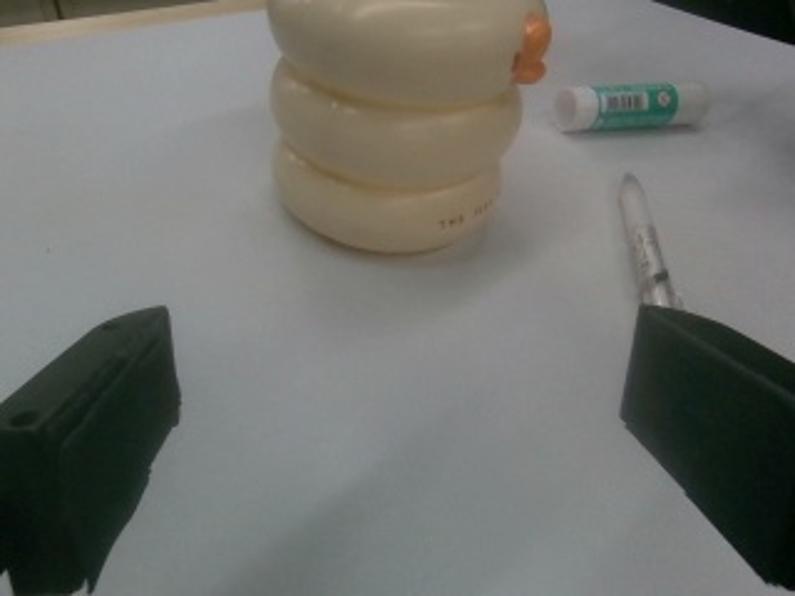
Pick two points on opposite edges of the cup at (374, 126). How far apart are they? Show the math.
Actual size ≈ 9.1 cm
Endpoints: (279, 126), (517, 126)
Apparent size = 517 − 279 = 238 px
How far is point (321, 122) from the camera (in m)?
0.192
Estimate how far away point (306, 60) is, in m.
0.180
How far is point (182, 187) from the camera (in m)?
0.253
